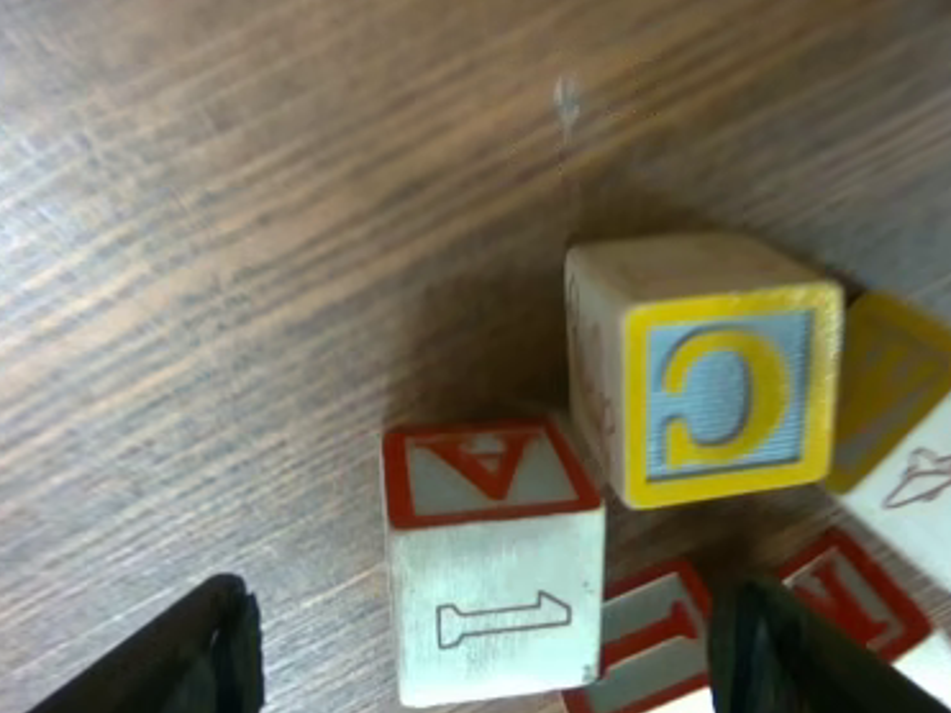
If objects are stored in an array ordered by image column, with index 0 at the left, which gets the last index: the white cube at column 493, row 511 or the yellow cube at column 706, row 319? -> The yellow cube
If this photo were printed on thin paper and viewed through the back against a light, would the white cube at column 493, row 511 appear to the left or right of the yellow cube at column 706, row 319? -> Right
